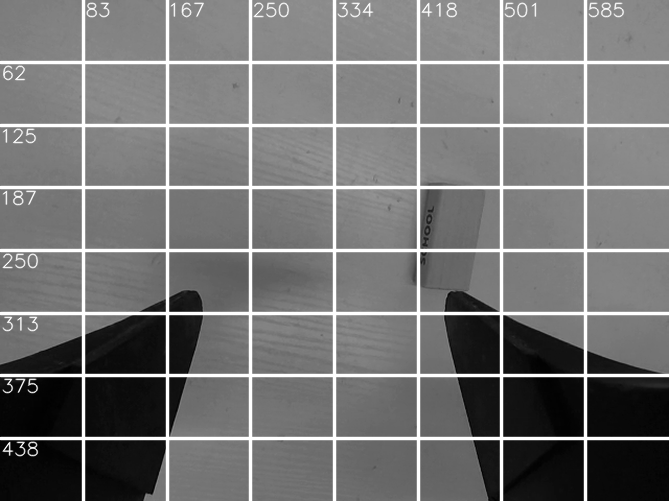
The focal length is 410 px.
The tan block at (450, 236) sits 22.8cm from the camera.
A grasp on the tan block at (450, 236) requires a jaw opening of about 3.2cm.
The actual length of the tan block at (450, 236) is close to 5.9cm.
